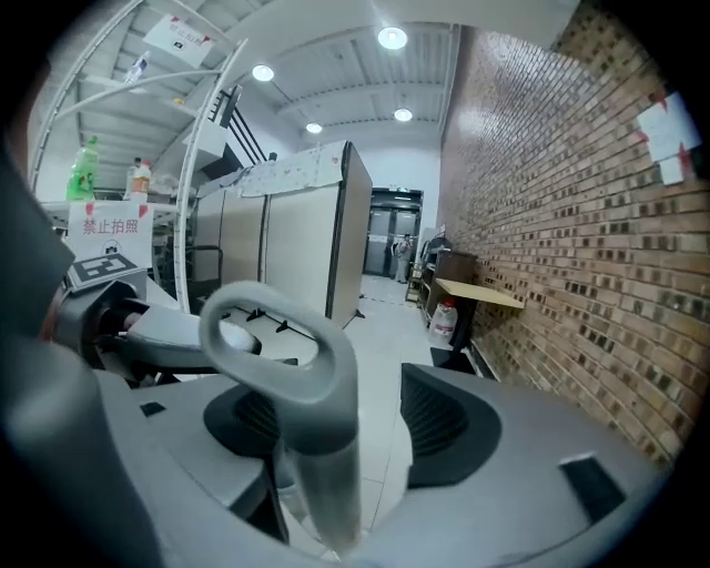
The tall cabinet at pixel (311, 221) appears at a camera distance of 1.35 meters.
In this image, the depth of point (305, 212) is roughly 1.36 meters.
In terms of distance to the camera, between point (432, 159) and point (227, 240) the larger belongs to point (432, 159).
Looking at point (452, 206) and point (277, 257), the camera sits closer to point (277, 257).
Point (492, 191) sits 1.43 meters from the camera.
From the tall cabinet at pixel (311, 221) to point (277, 257) it is 0.52 meters.
In camera coordinates, point (304, 191) has a depth of 1.34 meters.
